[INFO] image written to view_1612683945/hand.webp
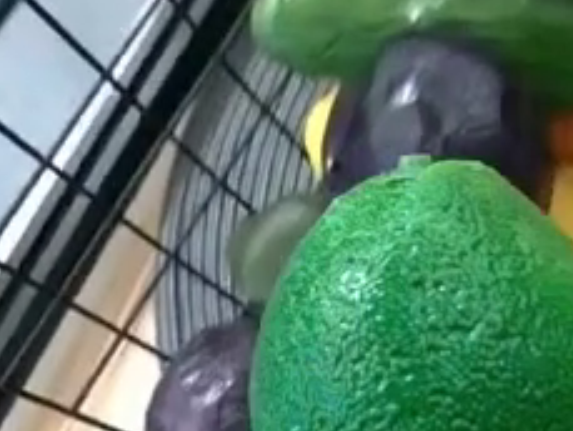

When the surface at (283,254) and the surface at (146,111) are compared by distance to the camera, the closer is the surface at (283,254).
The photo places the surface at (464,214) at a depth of 3.3 inches.
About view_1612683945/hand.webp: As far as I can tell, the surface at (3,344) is 11.8 inches from the camera.
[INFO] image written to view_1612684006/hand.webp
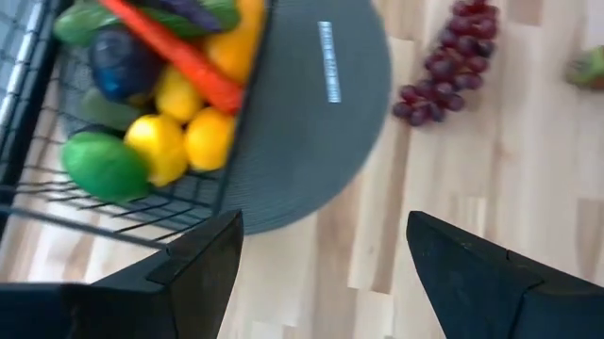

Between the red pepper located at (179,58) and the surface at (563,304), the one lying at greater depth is the red pepper located at (179,58).
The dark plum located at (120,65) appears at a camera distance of 9.6 inches.
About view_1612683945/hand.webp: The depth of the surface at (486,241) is 3.2 inches.
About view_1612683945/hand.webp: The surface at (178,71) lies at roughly 13.0 inches from the camera.
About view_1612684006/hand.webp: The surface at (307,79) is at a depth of 13.4 inches.
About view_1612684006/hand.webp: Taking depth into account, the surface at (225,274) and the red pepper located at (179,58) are 9.3 inches apart.
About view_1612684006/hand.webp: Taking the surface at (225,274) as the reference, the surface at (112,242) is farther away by 9.0 inches.
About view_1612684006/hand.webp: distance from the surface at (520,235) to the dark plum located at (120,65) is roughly 16.2 inches
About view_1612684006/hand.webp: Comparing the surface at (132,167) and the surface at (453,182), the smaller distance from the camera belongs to the surface at (132,167).
